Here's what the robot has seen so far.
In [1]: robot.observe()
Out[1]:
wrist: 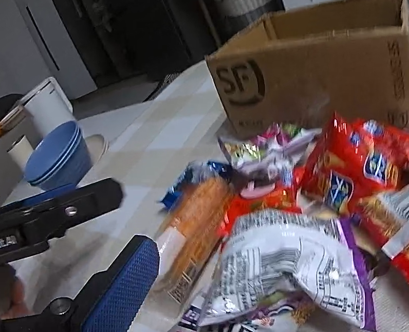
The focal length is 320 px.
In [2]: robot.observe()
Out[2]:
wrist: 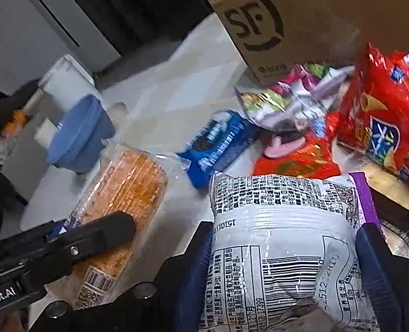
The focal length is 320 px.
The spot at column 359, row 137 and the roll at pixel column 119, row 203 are 16.2 centimeters apart.
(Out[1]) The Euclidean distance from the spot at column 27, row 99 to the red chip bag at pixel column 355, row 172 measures 117.4 centimeters.
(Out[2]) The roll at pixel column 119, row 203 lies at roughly 20.4 centimeters from the camera.
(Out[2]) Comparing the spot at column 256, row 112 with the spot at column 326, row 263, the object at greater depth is the spot at column 256, row 112.
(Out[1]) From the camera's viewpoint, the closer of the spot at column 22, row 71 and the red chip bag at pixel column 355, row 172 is the red chip bag at pixel column 355, row 172.
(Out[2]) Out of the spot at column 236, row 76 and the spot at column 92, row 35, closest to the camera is the spot at column 236, row 76.
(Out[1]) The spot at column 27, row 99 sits 104.2 centimeters from the camera.
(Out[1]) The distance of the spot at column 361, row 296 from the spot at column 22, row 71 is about 411.7 centimeters.
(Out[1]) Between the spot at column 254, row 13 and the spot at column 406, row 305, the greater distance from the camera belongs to the spot at column 254, row 13.
